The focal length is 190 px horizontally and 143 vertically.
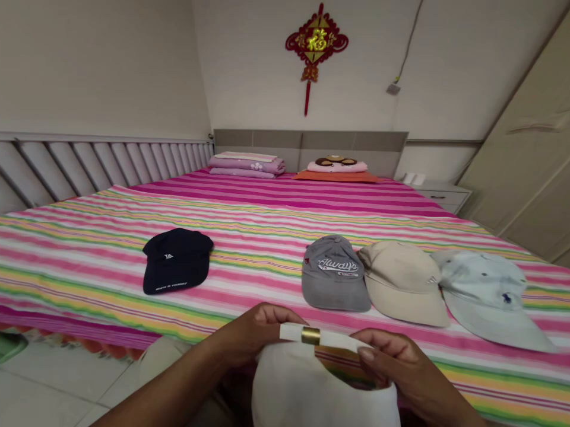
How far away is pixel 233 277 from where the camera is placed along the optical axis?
48.4 centimetres

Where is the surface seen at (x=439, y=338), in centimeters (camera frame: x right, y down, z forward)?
(29.6, 31.8, 36.3)

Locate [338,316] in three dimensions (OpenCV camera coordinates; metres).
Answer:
(0.112, 0.286, 0.389)

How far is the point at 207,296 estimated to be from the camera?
42.8 centimetres

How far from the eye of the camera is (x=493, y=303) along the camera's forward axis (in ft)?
1.30

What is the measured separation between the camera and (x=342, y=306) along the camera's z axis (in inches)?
15.34

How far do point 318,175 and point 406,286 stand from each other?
1.43 meters

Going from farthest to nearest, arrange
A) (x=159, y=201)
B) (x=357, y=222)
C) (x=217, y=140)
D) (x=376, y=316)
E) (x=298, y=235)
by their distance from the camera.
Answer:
(x=217, y=140)
(x=159, y=201)
(x=357, y=222)
(x=298, y=235)
(x=376, y=316)

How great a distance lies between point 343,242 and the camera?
49.8 cm

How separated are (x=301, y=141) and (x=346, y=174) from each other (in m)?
0.74

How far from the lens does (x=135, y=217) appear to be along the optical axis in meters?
0.80

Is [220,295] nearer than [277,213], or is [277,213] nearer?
[220,295]

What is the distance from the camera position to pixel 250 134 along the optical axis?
2.04 metres

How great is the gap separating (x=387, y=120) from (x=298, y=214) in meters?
1.75

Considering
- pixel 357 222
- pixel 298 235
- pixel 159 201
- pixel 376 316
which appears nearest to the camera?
pixel 376 316

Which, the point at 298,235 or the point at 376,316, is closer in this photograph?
the point at 376,316

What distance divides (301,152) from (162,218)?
1714mm

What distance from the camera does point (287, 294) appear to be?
44.5cm

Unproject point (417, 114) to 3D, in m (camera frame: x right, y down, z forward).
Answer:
(1.192, -1.187, 1.752)

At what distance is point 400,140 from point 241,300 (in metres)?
2.23

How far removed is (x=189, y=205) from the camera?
952 millimetres

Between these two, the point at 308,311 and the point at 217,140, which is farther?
the point at 217,140

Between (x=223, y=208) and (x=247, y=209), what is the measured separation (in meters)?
0.12
